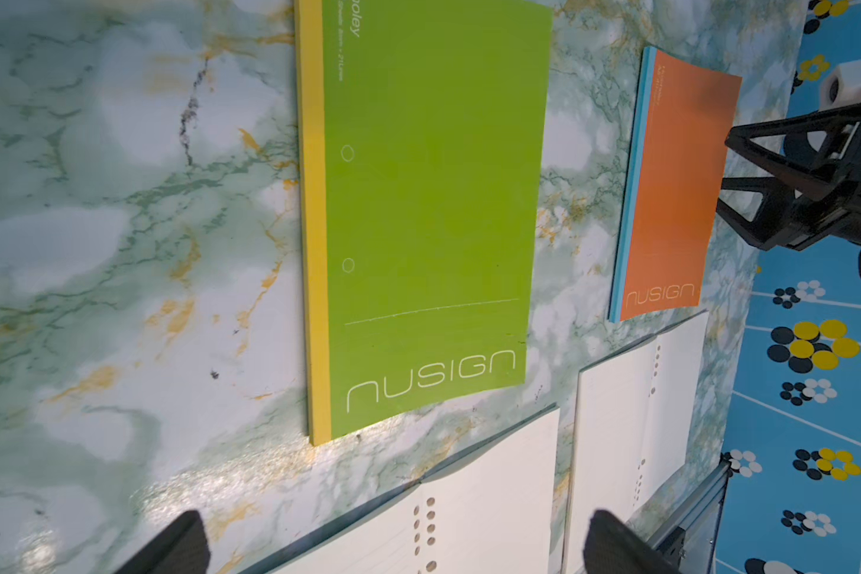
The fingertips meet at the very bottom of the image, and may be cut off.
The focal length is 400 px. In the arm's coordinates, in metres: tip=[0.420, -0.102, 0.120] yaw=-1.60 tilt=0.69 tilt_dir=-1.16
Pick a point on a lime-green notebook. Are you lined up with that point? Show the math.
Lime-green notebook: pixel (422, 51)
Spot straight below the gripper: (247, 392)
Gap right in the image: about 0.091 m
Gap up in the image: about 0.145 m
Image right, in the arm's axes = (cos(yaw), sin(yaw)) = (cos(-1.60), sin(-1.60)) = (-0.029, -1.000)
Image up, in the arm's axes = (-sin(yaw), cos(yaw)) = (1.000, -0.029)
Move = gap right * image right + gap up * image up = 0.091 * (-0.029, -1.000) + 0.145 * (1.000, -0.029) = (0.142, -0.095) m
Goal = tip + move = (0.420, -0.102) + (0.142, -0.095) = (0.562, -0.197) m
Length of the move = sqrt(0.142^2 + (-0.095)^2) = 0.171 m
Lined up (within 0.02 m)? 0.171 >= 0.02, so no
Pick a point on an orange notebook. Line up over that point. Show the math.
Orange notebook: pixel (686, 97)
Spot straight below the gripper: (247, 392)
Gap right in the image: about 0.400 m
Gap up in the image: about 0.172 m
Image right, in the arm's axes = (cos(yaw), sin(yaw)) = (cos(-1.60), sin(-1.60)) = (-0.029, -1.000)
Image up, in the arm's axes = (-sin(yaw), cos(yaw)) = (1.000, -0.029)
Move = gap right * image right + gap up * image up = 0.400 * (-0.029, -1.000) + 0.172 * (1.000, -0.029) = (0.160, -0.405) m
Goal = tip + move = (0.420, -0.102) + (0.160, -0.405) = (0.580, -0.507) m
Length of the move = sqrt(0.160^2 + (-0.405)^2) = 0.435 m
Already lined up (within 0.02 m)? 0.435 >= 0.02, so no
